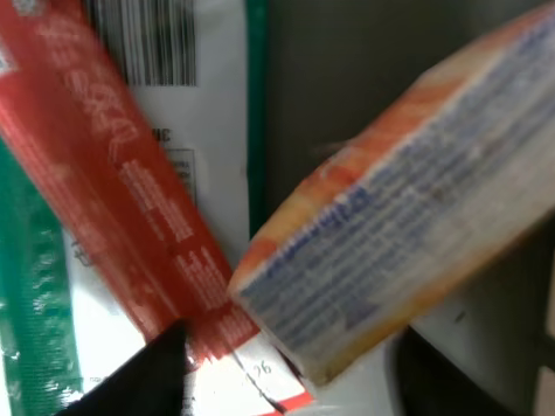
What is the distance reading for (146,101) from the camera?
97mm

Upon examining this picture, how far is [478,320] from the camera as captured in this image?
0.12 metres

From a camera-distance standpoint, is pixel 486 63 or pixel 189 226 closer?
pixel 486 63

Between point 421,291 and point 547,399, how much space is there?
7.6 centimetres

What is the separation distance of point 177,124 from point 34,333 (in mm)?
73

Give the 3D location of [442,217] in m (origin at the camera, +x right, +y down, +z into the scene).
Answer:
(0.027, 0.002, 0.061)

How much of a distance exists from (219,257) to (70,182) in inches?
1.59

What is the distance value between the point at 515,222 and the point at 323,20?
69 millimetres

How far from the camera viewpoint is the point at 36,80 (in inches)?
3.46

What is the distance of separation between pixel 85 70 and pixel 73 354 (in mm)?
80

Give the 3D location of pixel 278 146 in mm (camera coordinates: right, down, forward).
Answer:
(0, -17, 105)

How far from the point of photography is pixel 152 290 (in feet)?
0.33

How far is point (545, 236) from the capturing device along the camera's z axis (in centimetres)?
9.9

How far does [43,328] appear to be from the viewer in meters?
0.11

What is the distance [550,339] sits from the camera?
99 mm

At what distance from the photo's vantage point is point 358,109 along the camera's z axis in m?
0.10

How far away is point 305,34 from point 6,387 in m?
0.13

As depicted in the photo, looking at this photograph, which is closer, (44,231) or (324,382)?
(324,382)

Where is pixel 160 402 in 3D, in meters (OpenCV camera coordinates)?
(-0.022, 0.037, 0.072)

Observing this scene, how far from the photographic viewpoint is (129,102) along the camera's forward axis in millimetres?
94

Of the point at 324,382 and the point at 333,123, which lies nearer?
the point at 324,382
